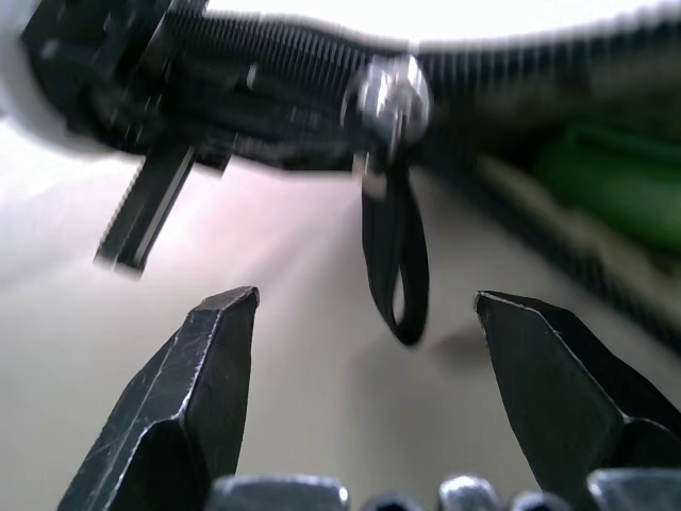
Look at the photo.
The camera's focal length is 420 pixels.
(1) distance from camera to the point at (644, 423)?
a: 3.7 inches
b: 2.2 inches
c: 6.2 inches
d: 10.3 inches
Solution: b
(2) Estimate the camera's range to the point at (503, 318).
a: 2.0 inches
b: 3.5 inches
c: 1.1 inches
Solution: b
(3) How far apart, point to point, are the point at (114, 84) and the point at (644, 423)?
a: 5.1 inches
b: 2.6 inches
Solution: a
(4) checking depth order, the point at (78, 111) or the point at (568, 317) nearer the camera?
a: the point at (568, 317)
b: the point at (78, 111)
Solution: a
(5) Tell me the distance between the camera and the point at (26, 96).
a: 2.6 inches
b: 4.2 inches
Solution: b
